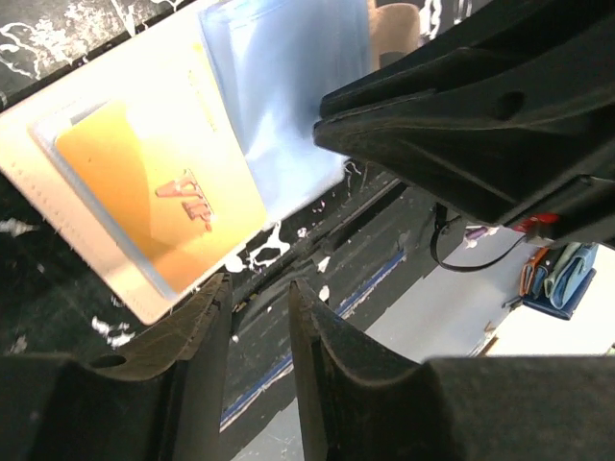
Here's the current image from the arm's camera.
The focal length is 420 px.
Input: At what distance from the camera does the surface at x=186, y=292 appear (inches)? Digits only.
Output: 7.1
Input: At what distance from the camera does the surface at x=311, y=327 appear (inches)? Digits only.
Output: 3.7
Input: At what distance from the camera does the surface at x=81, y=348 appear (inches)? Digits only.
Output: 6.4
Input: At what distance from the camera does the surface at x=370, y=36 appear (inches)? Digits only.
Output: 7.3
